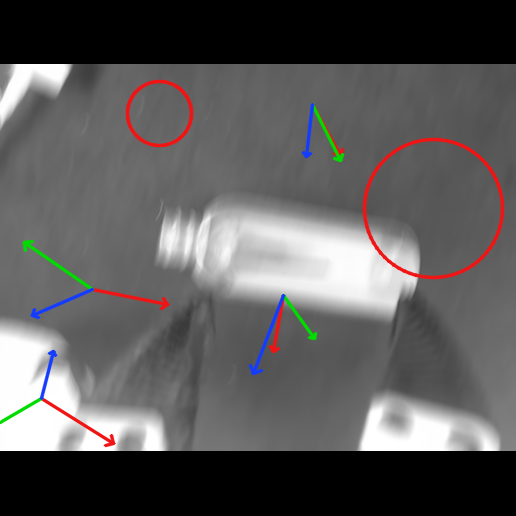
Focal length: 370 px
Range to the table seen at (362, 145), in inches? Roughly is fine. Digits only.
7

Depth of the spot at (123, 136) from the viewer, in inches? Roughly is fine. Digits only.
6

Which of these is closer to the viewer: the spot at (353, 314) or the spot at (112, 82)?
spot at (112, 82)

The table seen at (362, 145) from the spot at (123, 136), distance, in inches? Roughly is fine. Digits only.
4

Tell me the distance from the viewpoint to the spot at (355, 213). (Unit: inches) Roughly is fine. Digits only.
7

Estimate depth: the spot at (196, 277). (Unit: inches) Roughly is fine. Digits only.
7

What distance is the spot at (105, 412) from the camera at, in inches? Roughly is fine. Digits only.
3

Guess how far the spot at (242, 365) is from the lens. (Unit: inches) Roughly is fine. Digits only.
8

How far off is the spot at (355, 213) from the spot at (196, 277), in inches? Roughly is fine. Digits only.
3

